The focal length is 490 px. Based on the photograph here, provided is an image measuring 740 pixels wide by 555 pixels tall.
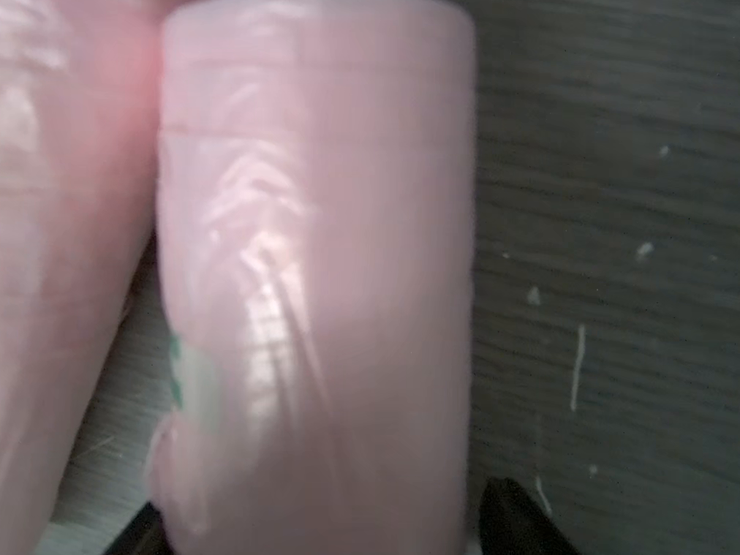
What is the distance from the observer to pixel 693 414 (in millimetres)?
96

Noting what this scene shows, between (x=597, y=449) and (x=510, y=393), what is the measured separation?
0.019m

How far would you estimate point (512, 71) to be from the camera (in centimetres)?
8.8

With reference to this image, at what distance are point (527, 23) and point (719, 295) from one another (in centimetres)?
5.7

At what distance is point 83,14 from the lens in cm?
6.0

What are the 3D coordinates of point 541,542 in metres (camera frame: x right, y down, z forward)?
(0.025, 0.037, 0.079)

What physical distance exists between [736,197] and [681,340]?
25 millimetres

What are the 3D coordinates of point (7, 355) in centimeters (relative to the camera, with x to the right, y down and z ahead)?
(-5.4, 1.0, 7.2)

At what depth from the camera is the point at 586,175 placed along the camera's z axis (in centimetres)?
9.0

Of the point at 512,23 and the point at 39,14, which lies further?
the point at 512,23

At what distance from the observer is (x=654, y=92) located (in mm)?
85

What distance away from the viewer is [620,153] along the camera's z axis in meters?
0.088

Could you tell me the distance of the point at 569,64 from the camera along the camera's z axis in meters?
0.086

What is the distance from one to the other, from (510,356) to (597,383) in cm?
1.6

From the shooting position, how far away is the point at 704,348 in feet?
0.306

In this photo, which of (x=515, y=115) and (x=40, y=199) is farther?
(x=515, y=115)

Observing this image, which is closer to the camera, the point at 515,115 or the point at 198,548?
the point at 198,548

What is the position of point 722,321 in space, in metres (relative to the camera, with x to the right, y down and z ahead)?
(0.063, 0.007, 0.092)

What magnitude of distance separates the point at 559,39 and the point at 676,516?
0.086 metres

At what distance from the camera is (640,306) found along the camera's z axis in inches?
3.67
